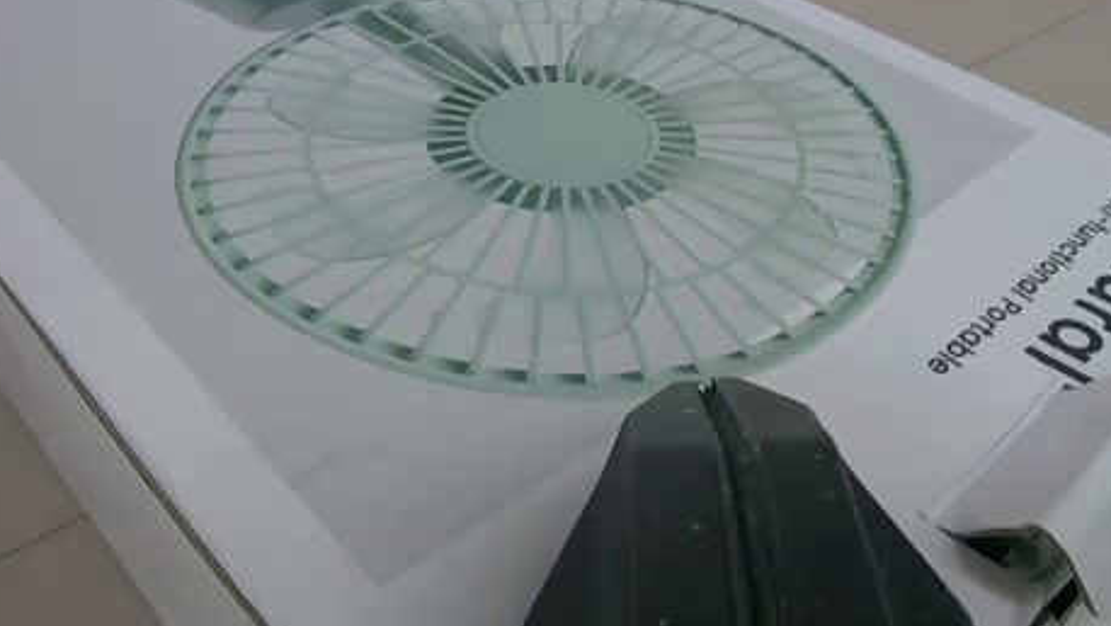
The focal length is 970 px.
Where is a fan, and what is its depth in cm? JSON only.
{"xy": [532, 190], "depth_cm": 13.7}
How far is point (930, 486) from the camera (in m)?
0.10
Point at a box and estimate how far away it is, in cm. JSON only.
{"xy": [333, 171], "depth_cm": 13.8}
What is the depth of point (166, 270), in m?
0.12
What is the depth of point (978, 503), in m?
0.10
